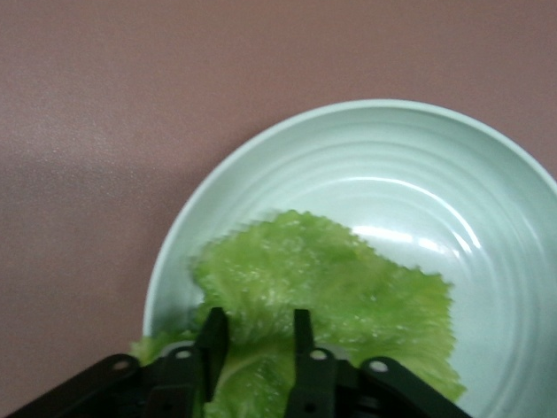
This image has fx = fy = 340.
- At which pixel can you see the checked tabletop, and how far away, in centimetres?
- not visible
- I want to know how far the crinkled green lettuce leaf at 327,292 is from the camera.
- 14.8 cm
